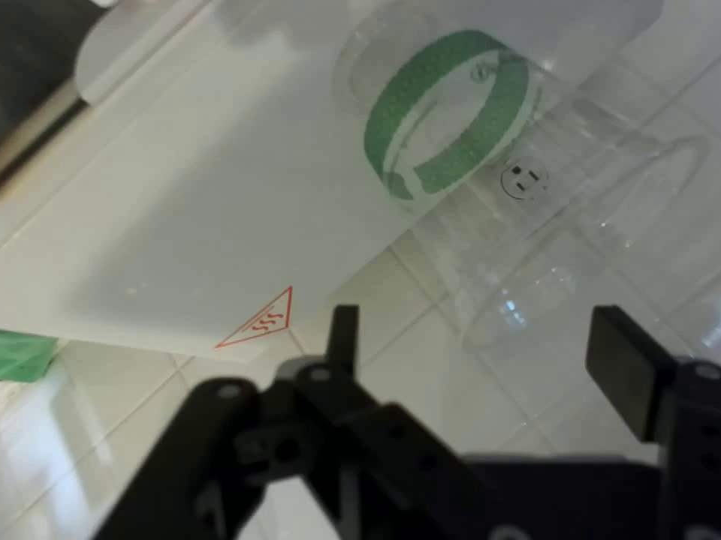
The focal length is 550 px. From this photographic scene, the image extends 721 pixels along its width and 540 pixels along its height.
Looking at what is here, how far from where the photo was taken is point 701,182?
36.5 cm

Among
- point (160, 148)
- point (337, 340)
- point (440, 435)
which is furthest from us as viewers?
point (440, 435)

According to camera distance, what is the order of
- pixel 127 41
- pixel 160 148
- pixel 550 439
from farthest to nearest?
pixel 550 439, pixel 160 148, pixel 127 41

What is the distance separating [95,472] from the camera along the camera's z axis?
531mm

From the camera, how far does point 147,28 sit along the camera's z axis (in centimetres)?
15.8

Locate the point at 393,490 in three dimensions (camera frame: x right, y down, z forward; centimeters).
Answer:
(0.5, 3.3, 8.2)

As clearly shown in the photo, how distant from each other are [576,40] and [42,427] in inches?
23.32

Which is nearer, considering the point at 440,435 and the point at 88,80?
the point at 88,80

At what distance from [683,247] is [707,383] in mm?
290

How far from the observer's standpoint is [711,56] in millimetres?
376

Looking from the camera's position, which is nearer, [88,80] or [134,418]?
[88,80]

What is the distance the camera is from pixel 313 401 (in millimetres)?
111

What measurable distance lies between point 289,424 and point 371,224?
21.7 centimetres

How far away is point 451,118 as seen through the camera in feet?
0.56

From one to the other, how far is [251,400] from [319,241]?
193 mm

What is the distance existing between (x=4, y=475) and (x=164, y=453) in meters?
0.61

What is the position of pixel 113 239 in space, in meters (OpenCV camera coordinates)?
(-0.093, -0.011, 0.211)

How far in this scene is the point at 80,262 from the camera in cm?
21.1

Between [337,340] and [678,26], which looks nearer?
[337,340]

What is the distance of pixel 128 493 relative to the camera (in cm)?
8.7

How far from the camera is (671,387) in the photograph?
0.12 metres

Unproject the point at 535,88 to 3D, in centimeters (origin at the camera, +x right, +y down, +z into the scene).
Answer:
(5.6, -5.8, 17.5)

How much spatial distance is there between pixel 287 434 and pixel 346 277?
24.3 centimetres
